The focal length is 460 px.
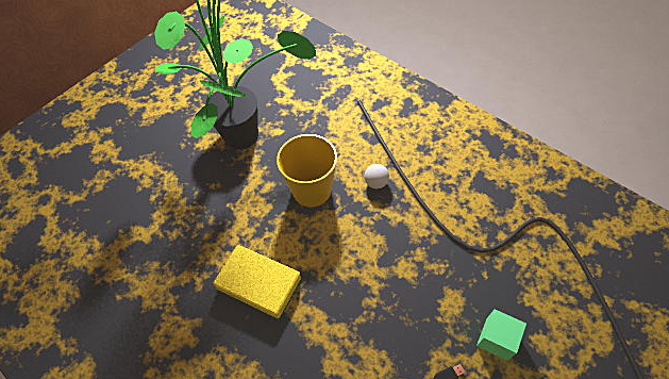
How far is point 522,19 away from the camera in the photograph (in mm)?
2076

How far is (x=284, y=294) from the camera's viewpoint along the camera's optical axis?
0.64 m

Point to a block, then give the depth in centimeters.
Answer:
(501, 334), 58.3 centimeters

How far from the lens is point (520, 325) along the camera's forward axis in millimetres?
589

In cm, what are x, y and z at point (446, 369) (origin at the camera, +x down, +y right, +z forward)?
(23.5, 14.4, 59.5)

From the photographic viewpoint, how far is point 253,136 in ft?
2.63

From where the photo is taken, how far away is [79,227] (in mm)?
743

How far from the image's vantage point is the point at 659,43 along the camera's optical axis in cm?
196.2

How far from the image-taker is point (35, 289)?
27.06 inches

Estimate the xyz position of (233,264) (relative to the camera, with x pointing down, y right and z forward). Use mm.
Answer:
(109, -147, 666)

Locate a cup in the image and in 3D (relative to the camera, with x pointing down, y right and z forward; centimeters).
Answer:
[307,166], at (-3.6, -4.4, 75.8)

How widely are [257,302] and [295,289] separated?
0.195 ft

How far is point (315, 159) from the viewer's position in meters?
0.74

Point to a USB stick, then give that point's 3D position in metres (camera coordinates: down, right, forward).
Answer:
(448, 375), at (0.240, 0.146, 0.591)

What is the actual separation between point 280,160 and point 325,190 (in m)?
0.08
